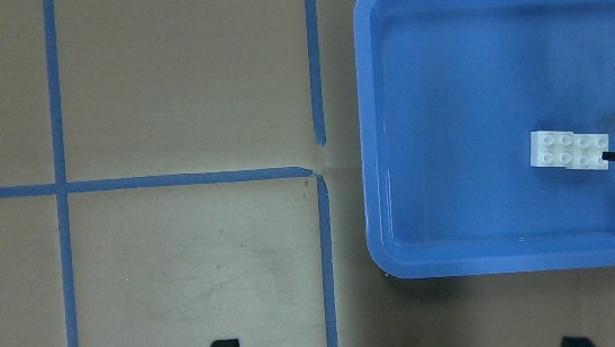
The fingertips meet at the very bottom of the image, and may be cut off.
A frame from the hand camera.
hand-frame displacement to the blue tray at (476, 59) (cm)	9 to the right; 11 up; 35 forward
